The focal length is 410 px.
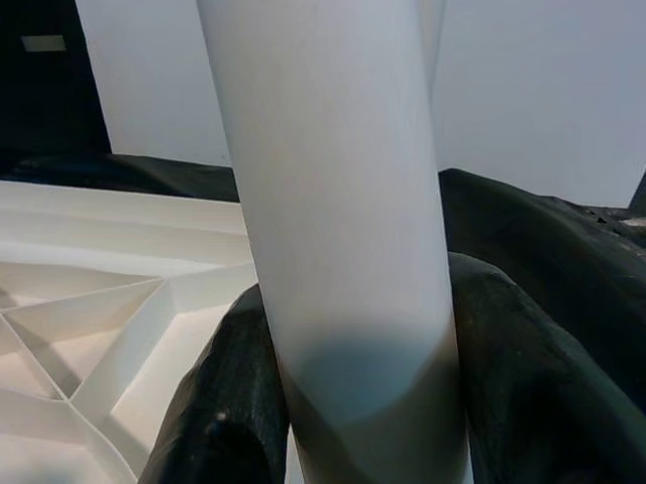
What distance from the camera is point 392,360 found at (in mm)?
62

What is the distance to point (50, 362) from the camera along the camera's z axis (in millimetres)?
247

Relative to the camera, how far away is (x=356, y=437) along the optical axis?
65mm

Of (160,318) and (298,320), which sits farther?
(160,318)

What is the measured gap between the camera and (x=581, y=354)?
2.22 inches

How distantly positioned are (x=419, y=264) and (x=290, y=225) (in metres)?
0.020

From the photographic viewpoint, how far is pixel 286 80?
0.057 meters

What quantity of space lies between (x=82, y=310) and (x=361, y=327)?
280 mm

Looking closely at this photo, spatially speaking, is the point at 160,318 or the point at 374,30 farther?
the point at 160,318

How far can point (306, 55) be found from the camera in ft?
0.183

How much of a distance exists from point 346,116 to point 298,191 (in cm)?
1.2

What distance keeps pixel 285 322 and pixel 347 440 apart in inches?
0.85

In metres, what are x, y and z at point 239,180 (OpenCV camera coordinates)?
(-0.013, -0.009, 0.065)

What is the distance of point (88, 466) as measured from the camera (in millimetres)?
198

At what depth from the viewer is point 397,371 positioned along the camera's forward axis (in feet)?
0.204

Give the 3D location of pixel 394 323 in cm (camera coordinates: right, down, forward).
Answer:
(1.1, 1.3, 6.1)

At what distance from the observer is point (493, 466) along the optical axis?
2.39 inches

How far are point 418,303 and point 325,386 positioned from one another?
20mm

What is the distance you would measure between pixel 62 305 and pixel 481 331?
0.965 ft

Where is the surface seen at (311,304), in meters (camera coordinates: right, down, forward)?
(-0.002, 0.010, 0.062)
